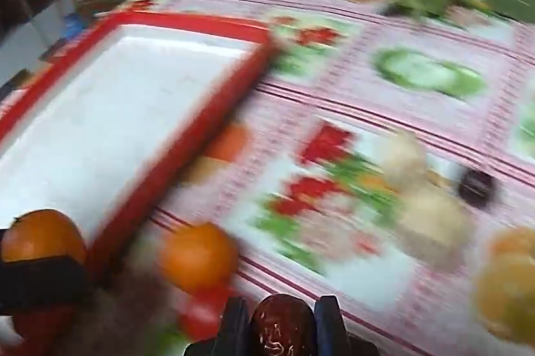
<question>Suppose something hits the dark red date seen at [281, 354] on the side opposite the tangerine seen at [198, 257]. Does the dark red date seen at [281, 354] move right or left in the image?</question>
<answer>left</answer>
<question>Sweeping the dark red date seen at [281, 354] closer to the tangerine seen at [198, 257]: fingers go on which side of the dark red date seen at [281, 354], right or left, in the camera view?</question>
<answer>right</answer>
<question>Would a camera move just long enough to touch the tomato seen at [202, 310] be too short to touch the dark red date seen at [281, 354]?</question>
<answer>no</answer>
